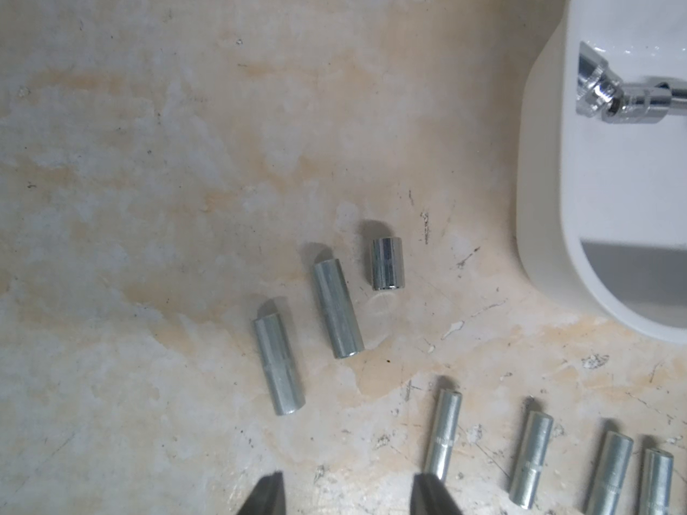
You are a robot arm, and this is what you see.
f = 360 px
TCP lateral offset to the slim socket at column 539, row 422: Right: 9.6 cm.
jaw tips to the slim socket at column 539, row 422 forward along the gripper's axis: 8.0 cm.
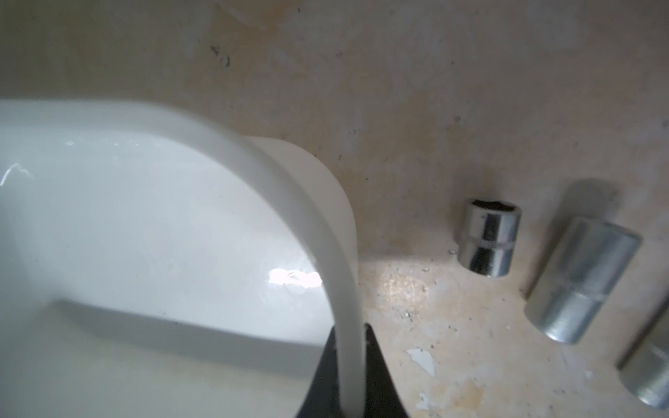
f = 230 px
TCP lateral offset to the knurled chrome socket at column 596, row 248: Right: 9.0 cm.
jaw tips to the knurled chrome socket at column 596, row 248 forward along the gripper's axis: 0.7 cm.
